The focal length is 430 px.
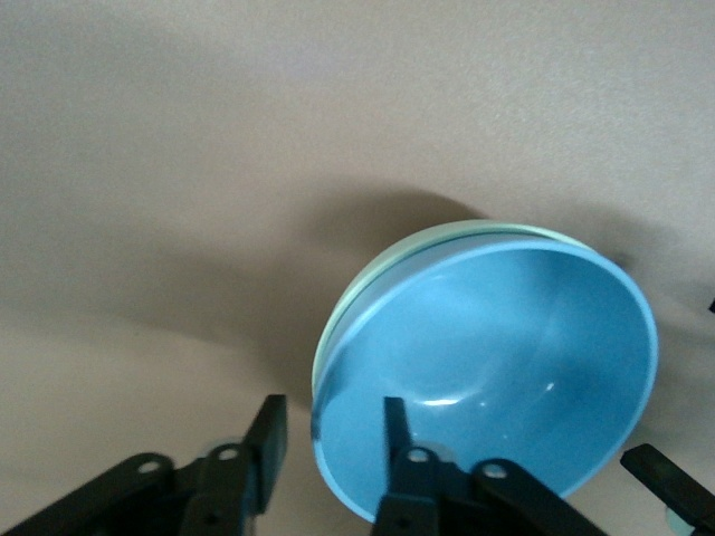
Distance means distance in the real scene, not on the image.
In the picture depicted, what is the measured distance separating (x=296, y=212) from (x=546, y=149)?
117 millimetres

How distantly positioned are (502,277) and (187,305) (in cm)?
15.3

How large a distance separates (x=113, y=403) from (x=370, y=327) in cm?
15.0

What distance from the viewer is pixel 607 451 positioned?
0.177 m

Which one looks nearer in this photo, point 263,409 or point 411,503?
point 411,503

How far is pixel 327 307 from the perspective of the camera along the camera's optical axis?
21.9 cm

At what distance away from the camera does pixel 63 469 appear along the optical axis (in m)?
0.251

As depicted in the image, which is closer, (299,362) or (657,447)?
(299,362)

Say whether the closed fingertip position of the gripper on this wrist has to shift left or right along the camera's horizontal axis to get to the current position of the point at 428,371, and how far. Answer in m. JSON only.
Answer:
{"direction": "right", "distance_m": 0.045}

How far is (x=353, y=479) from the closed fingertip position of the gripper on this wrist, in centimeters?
2.4

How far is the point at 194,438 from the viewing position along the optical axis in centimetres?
24.7

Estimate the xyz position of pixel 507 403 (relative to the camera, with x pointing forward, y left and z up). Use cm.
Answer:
(21.4, -7.3, -6.5)

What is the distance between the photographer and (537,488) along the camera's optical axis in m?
0.103

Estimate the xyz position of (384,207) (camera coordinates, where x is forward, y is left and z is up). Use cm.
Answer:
(20.1, -1.1, 3.0)

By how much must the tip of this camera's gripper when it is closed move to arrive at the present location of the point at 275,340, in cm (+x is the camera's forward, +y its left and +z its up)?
(6.1, 3.4, 2.7)

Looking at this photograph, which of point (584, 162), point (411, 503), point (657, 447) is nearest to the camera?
point (411, 503)

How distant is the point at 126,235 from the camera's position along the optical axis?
0.655 feet

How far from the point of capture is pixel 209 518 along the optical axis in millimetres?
85

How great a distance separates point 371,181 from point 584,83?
10.1 centimetres

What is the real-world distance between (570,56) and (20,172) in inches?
9.48

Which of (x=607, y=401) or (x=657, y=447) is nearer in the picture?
(x=607, y=401)

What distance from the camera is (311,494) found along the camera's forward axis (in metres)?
0.269

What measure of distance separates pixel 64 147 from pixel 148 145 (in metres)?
0.035

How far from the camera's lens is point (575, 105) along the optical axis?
188mm

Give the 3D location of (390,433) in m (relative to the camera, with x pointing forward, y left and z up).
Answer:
(0.133, -0.009, -0.050)

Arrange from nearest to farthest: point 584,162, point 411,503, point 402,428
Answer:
point 411,503 < point 402,428 < point 584,162

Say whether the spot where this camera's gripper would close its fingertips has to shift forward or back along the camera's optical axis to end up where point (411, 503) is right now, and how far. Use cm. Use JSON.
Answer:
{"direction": "back", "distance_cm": 7.3}
